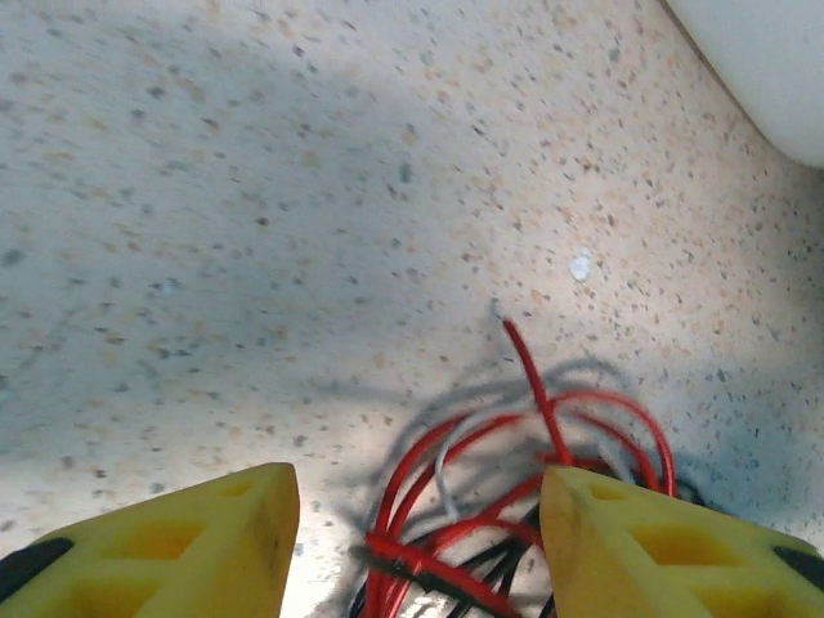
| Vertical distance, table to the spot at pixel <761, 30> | 2.6 centimeters |
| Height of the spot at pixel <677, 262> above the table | 0.0 centimeters |
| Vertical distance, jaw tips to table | 4.5 centimeters |
